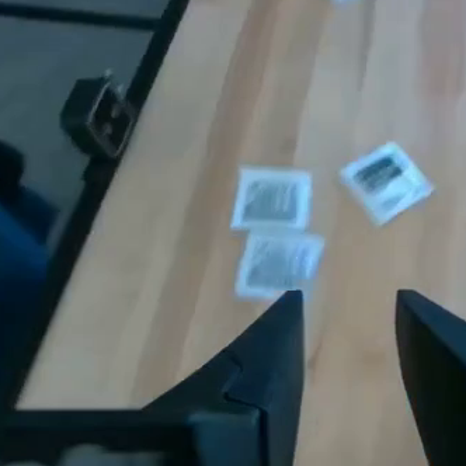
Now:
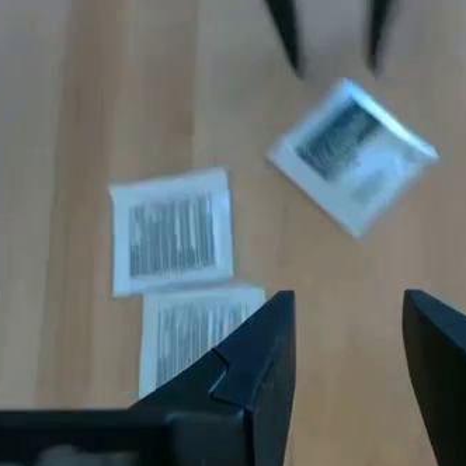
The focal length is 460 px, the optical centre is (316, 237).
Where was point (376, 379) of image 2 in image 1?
[377, 300]
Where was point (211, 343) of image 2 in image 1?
[285, 263]
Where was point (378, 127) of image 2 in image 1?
[401, 173]
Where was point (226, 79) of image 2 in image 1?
[320, 126]
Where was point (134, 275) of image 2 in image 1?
[245, 218]
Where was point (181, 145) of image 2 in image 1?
[287, 155]
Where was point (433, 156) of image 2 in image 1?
[430, 194]
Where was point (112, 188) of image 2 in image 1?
[241, 167]
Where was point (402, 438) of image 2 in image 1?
[385, 333]
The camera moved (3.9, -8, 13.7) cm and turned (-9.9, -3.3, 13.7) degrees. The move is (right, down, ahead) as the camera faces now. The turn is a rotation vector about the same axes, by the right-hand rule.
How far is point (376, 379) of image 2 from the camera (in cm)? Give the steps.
Same point in image 1: (377, 300)
Lens distortion: small
Corrected for the turn = (377, 300) rotated by (9.9, 3.3, -13.7) degrees = (407, 202)
Parallax in y = 202 - 379 = -177 px
Pixels from centre = 202 - 237 = -35 px
Depth = (focal length × move down - pixels from centre × move ahead) / parallax = (460 × (-8) - (-35) × 13.7) / (-177) = (-3680 - (-479.5)) / (-177) = -3200.5 / (-177) = 18.1 cm
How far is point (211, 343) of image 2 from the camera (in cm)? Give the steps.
Same point in image 1: (285, 263)
Lens distortion: small
Corrected for the turn = (285, 263) rotated by (9.9, 3.3, -13.7) degrees = (309, 187)
Parallax in y = 187 - 343 = -156 px
Pixels from centre = 187 - 237 = -50 px
Depth = (focal length × move down - pixels from centre × move ahead) / parallax = (460 × (-8) - (-50) × 13.7) / (-156) = (-3680 - (-685)) / (-156) = -2995 / (-156) = 19.2 cm
